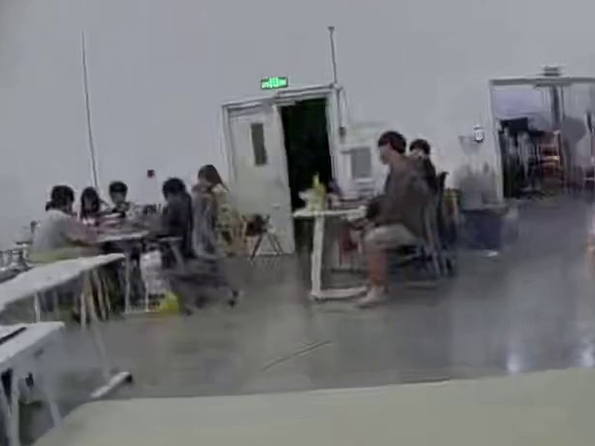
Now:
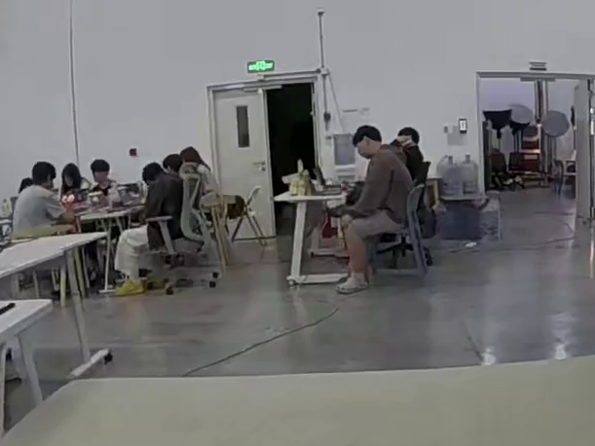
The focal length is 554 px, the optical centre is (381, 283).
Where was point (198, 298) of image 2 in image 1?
[217, 317]
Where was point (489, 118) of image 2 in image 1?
[505, 126]
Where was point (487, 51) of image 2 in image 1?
[499, 57]
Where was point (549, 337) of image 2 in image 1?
[574, 344]
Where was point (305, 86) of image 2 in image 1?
[319, 101]
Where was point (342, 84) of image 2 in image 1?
[356, 98]
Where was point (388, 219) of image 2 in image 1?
[405, 231]
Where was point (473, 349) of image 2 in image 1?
[496, 359]
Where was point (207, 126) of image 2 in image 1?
[224, 144]
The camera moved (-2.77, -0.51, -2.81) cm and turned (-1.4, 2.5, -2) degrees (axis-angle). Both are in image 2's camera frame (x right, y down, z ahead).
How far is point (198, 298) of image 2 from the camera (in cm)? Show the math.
Same point in image 1: (217, 317)
Lens distortion: too large to triangulate
Depth ≈ 432.2 cm
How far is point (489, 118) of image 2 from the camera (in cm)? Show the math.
Same point in image 1: (505, 126)
Lens distortion: too large to triangulate
Depth ≈ 735.9 cm
